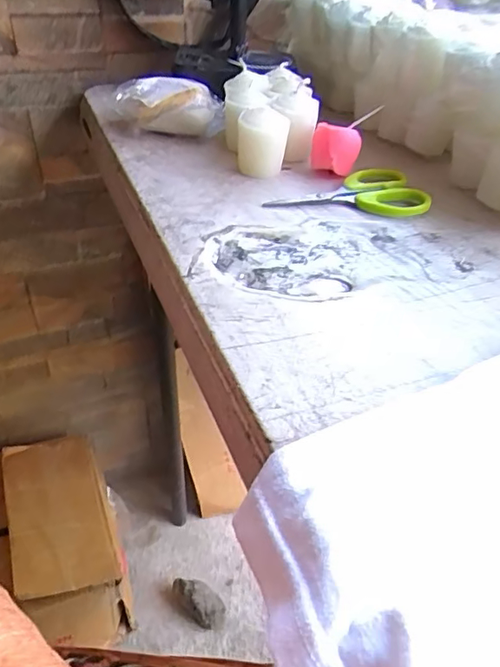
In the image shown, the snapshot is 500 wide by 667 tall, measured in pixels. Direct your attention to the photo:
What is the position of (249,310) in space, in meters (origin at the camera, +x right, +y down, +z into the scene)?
(0.000, -0.012, 0.280)

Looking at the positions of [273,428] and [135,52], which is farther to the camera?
[135,52]

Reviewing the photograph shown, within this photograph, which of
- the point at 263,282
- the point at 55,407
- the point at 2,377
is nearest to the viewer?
the point at 263,282

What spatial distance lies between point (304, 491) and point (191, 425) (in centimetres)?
75.0

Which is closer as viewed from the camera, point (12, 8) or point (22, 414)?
point (12, 8)

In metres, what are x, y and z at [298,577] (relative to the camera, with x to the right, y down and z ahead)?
(0.017, 0.085, 0.181)

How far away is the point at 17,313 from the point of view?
2.373ft

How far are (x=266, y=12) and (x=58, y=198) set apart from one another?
348 mm

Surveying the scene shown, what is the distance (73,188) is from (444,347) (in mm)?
538

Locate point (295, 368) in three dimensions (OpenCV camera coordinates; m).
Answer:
(0.022, 0.017, 0.247)

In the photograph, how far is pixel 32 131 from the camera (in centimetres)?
59.3

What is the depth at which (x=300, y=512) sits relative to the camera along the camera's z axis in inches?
7.58

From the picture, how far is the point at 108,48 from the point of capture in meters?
0.582

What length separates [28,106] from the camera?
0.574m

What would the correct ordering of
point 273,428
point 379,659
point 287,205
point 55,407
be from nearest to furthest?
point 379,659 < point 273,428 < point 287,205 < point 55,407

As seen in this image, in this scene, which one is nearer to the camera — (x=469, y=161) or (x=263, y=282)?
(x=263, y=282)

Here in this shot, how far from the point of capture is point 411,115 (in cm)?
44.3

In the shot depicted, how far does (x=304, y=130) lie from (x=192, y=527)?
79.5 centimetres

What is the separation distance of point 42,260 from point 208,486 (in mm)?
513

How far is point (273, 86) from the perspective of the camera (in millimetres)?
437

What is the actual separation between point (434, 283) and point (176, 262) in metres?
0.154

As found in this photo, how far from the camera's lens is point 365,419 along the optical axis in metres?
0.220

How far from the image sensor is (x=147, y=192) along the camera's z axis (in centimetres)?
37.9
